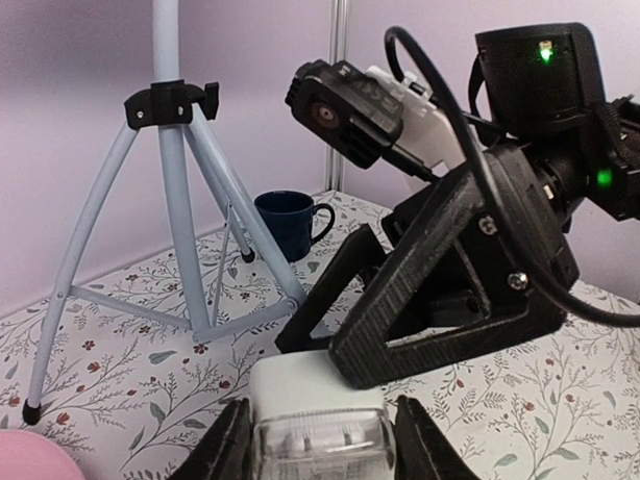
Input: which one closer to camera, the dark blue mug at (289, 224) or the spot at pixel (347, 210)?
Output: The dark blue mug at (289, 224)
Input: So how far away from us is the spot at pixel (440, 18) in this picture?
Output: Around 0.559 m
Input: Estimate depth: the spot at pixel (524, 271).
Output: Around 0.097 m
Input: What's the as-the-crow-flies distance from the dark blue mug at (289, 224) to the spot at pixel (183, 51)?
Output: Around 0.328 m
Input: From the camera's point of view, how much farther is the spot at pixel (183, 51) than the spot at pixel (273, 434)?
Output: Around 0.399 m
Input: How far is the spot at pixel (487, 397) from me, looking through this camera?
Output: Around 0.310 m
